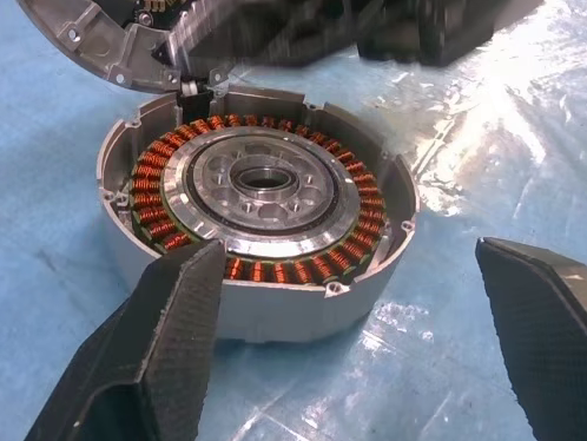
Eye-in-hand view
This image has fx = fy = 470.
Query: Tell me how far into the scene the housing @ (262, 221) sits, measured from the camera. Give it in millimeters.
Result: 130
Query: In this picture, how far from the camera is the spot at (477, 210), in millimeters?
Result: 203
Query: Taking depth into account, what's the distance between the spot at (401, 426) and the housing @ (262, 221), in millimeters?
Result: 70
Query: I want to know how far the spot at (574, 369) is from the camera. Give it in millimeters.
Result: 65
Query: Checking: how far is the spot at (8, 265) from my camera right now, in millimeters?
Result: 137
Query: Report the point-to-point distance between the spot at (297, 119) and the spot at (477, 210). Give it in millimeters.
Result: 91
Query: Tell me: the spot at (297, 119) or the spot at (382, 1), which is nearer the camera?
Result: spot at (382, 1)
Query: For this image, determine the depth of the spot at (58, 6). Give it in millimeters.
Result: 129
